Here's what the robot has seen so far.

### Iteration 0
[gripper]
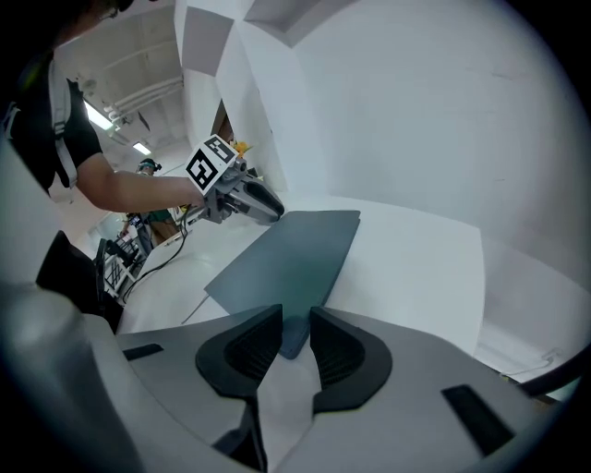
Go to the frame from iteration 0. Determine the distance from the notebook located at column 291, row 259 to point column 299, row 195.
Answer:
301 mm

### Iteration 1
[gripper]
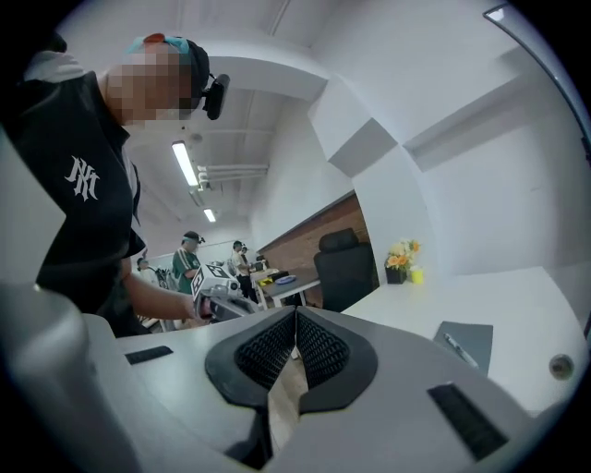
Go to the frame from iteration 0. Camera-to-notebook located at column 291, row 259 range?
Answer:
159 mm
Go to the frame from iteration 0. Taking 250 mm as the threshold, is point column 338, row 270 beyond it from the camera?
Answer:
no
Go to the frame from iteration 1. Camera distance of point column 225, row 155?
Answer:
2234 mm
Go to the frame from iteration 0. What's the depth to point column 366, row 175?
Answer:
259 mm
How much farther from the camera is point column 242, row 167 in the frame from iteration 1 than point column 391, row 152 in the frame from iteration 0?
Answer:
2050 mm
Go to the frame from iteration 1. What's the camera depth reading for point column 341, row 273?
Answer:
1078 mm
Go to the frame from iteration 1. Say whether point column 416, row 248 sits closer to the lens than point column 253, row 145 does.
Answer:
yes
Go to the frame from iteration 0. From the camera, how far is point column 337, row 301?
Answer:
120 mm
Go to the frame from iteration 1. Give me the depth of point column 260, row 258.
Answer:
4299 mm
